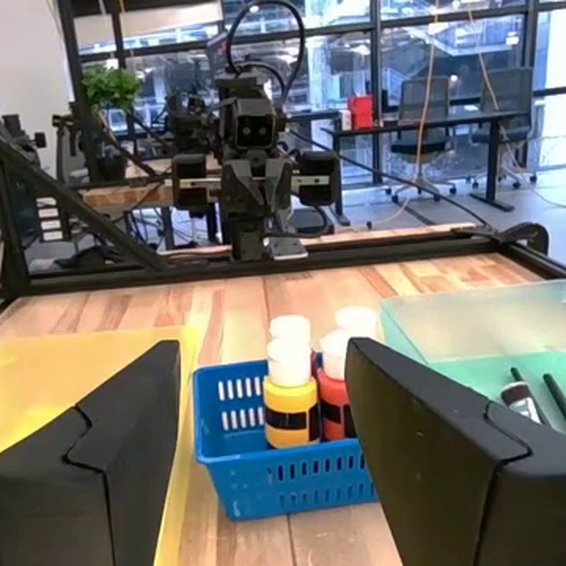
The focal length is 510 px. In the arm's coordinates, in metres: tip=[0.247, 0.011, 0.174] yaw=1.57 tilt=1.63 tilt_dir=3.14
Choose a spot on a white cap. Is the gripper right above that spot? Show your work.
White cap: pixel (288, 352)
Going straight down, the gripper lands: below the picture
Offset right in the picture ~ 0.016 m
Offset up in the picture ~ 0.186 m
Picture right, in the arm's axes = (cos(yaw), sin(yaw)) = (cos(1.57), sin(1.57)) = (0.001, 1.000)
Picture up, in the arm's axes = (-sin(yaw), cos(yaw)) = (-1.000, 0.001)
Move = offset right * picture right + offset up * picture up = 0.016 * (0.001, 1.000) + 0.186 * (-1.000, 0.001) = (-0.186, 0.016) m
Goal = tip + move = (0.247, 0.011) + (-0.186, 0.016) = (0.061, 0.027) m
Distance to move = sqrt((-0.186)**2 + 0.016**2) = 0.187 m
Lined up (within 0.02 m)? 0.187 >= 0.02, so no
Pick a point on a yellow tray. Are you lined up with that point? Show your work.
Yellow tray: pixel (33, 374)
Going straight down, the gripper lands: below the picture
Offset right in the picture ~ -0.206 m
Offset up in the picture ~ 0.318 m
Picture right, in the arm's axes = (cos(yaw), sin(yaw)) = (cos(1.57), sin(1.57)) = (0.001, 1.000)
Picture up, in the arm's axes = (-sin(yaw), cos(yaw)) = (-1.000, 0.001)
Move = offset right * picture right + offset up * picture up = -0.206 * (0.001, 1.000) + 0.318 * (-1.000, 0.001) = (-0.318, -0.206) m
Goal = tip + move = (0.247, 0.011) + (-0.318, -0.206) = (-0.071, -0.195) m
Distance to move = sqrt((-0.318)**2 + (-0.206)**2) = 0.379 m
Lined up (within 0.02 m)? 0.379 >= 0.02, so no
